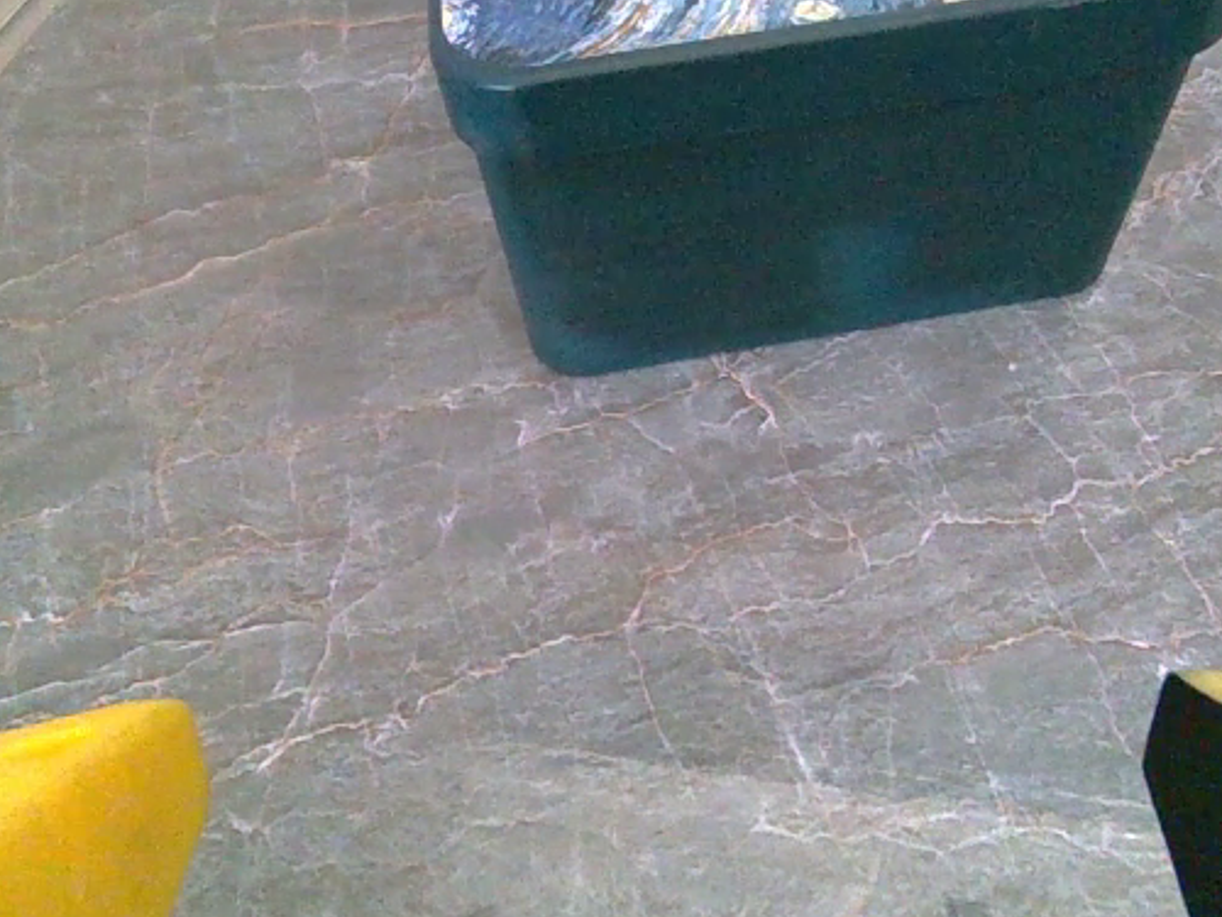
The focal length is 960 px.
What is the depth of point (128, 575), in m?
0.178
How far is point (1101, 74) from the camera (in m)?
0.152
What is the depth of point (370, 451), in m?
0.191
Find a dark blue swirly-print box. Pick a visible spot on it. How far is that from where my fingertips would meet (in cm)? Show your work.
Where the fingertips would meet: at (672, 725), depth ≈ 9.4 cm
Dark blue swirly-print box: at (832, 50), depth ≈ 14.0 cm
Forward = object depth - fingertip depth = 14.0 - 9.4 = 4.6 cm
Right of the fingertips ≈ 2.4 cm
Down from the fingertips ≈ -8.1 cm
Distance = √(forward² + right² + down²) = √(4.6² + 2.4² + (-8.1)²) = 9.6 cm
